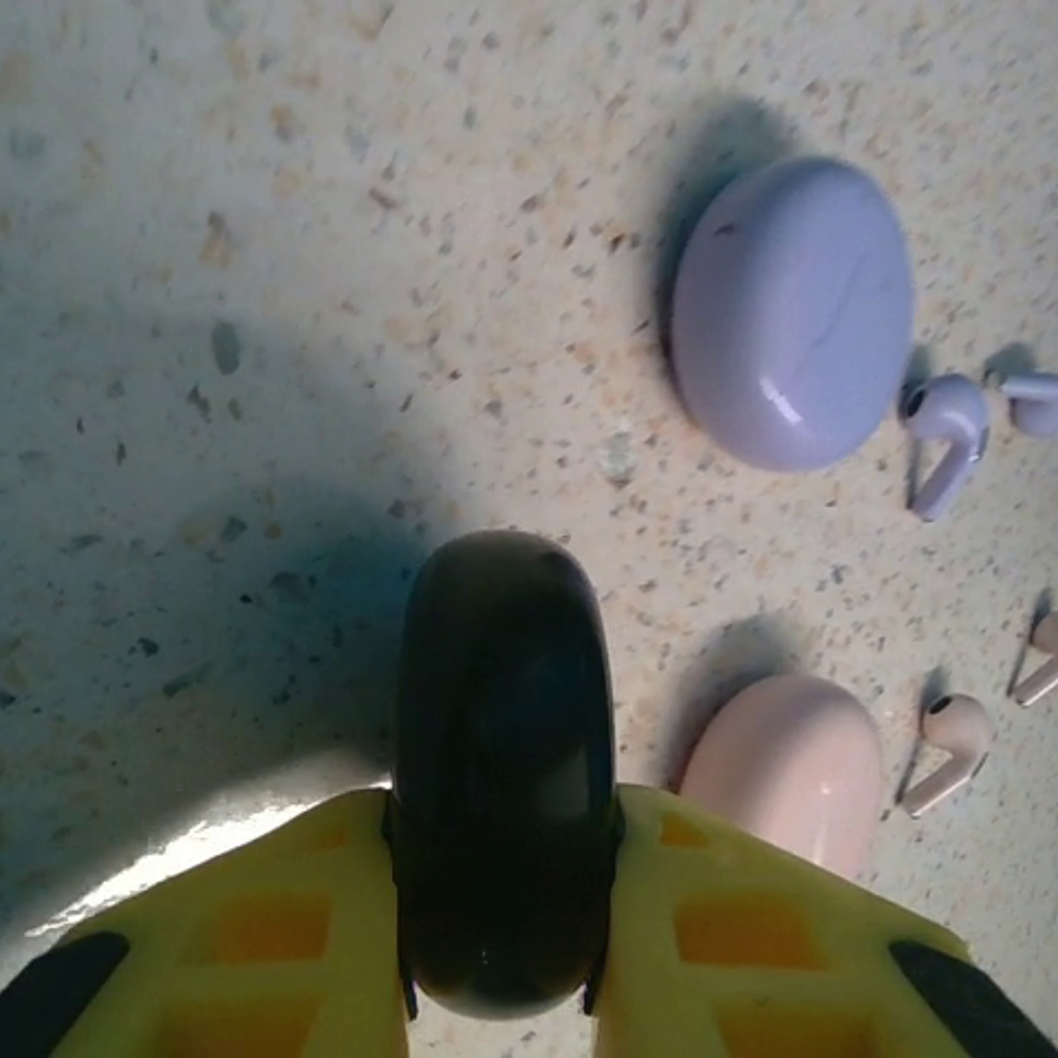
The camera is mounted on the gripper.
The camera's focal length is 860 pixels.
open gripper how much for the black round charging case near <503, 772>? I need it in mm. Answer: 19 mm
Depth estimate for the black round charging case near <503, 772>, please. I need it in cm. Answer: 6.9 cm
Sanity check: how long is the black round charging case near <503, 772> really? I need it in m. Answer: 0.043 m
